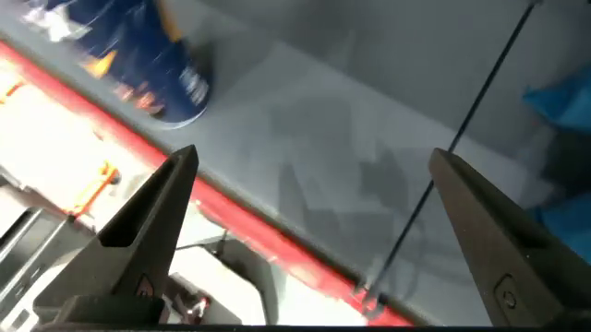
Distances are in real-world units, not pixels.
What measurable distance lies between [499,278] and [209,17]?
1.054 feet

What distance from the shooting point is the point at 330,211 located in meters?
0.24

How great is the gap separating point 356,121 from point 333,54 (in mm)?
74

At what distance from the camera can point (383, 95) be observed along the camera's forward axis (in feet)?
0.90

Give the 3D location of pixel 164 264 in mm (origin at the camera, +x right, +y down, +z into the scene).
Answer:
(-38, 30, 90)

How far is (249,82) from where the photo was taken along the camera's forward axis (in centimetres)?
28.4

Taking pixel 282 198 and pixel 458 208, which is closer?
pixel 458 208

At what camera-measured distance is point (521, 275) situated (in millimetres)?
73

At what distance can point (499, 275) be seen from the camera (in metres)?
0.08

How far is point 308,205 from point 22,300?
0.38 metres

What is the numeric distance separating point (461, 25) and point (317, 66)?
0.15 m

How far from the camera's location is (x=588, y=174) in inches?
9.43

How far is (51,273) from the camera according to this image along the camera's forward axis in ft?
1.22

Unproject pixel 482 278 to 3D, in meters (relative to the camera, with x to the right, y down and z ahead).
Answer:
(0.056, 0.034, 0.089)

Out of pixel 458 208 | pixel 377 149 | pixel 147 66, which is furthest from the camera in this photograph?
pixel 377 149

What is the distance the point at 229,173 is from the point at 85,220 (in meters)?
0.27

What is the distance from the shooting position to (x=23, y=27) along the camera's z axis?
0.31 m

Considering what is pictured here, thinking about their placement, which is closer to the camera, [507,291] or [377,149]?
[507,291]

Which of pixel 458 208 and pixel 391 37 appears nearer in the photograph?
pixel 458 208

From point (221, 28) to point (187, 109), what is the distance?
0.352 feet

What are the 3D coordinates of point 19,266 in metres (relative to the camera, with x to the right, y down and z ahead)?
(-0.333, 0.126, 0.366)

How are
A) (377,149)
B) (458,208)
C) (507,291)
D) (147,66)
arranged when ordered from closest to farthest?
(507,291), (458,208), (147,66), (377,149)

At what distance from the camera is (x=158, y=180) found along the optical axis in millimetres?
99
